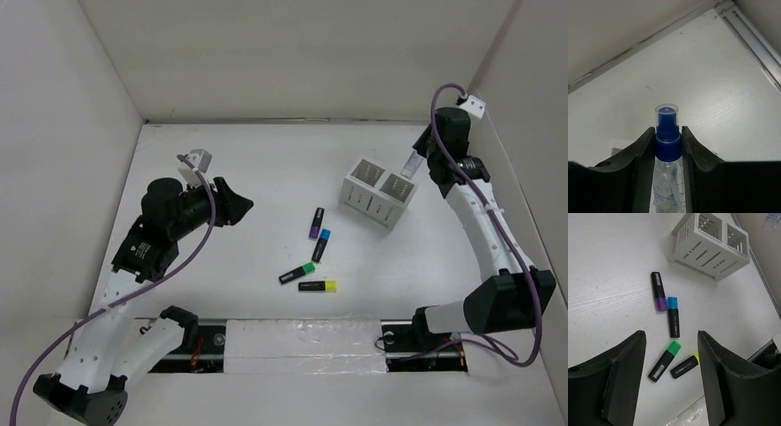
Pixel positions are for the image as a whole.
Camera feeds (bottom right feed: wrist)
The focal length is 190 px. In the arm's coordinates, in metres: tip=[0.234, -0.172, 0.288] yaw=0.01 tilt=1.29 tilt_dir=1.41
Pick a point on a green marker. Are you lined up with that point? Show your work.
Green marker: at (664, 360)
Going straight down, the gripper lands at: (607, 363)
Offset right in the picture ≈ 0.121 m
Offset up in the picture ≈ 0.011 m
Picture right, in the arm's axes = (cos(yaw), sin(yaw)) = (cos(0.01), sin(0.01)) = (1.000, 0.010)
Picture up, in the arm's axes = (-sin(yaw), cos(yaw)) = (-0.010, 1.000)
Move = offset right × picture right + offset up × picture up = 0.121 × (1.000, 0.010) + 0.011 × (-0.010, 1.000) = (0.121, 0.012) m
Target = tip + move = (0.234, -0.172) + (0.121, 0.012) = (0.355, -0.160) m
Distance to move = √(0.121² + 0.012²) = 0.122 m
Lined up (within 0.02 m)? 0.122 ≥ 0.02, so no
